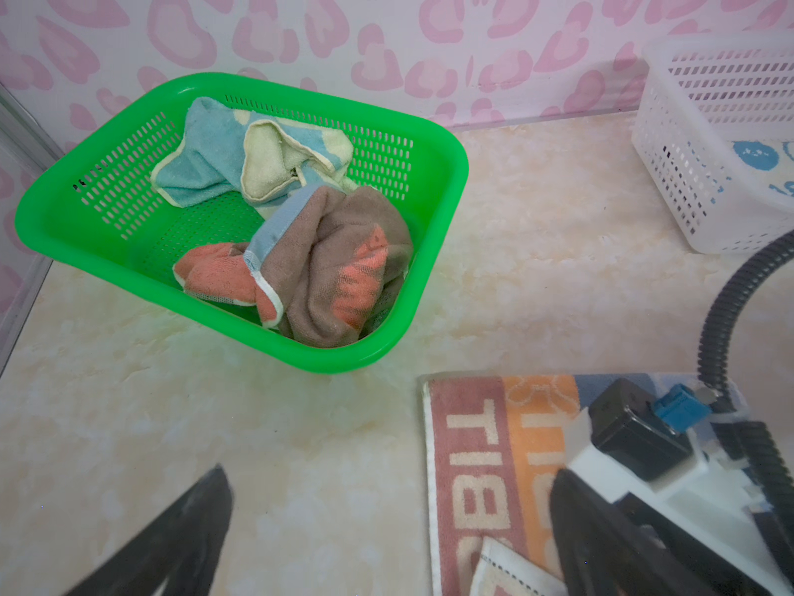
If the photo were flipped vertically, which side would the green basket at (96, 218) be on, right or left?

Left.

Looking at a transparency of this image from the side where it reads correctly, is the green basket at (96, 218) to the right or left?

Left.

